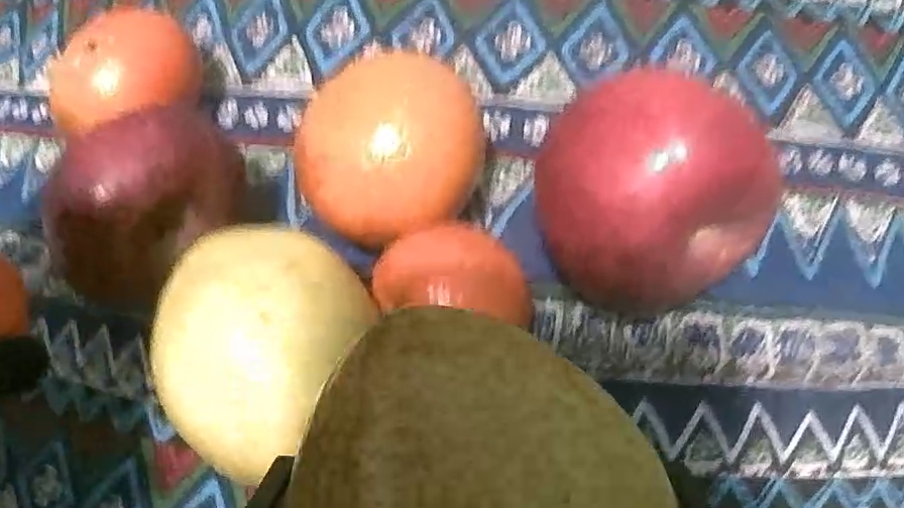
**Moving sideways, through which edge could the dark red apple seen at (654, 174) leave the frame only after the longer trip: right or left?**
Left

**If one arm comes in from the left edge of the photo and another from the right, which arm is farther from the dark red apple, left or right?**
Left

